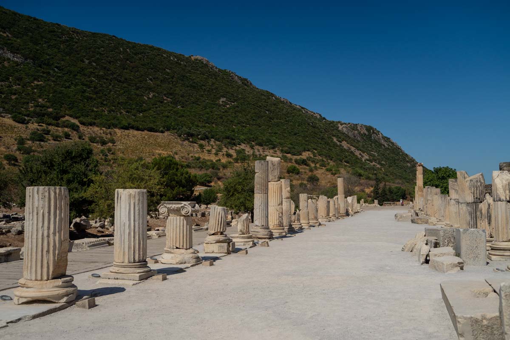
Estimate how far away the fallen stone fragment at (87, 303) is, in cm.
693.8
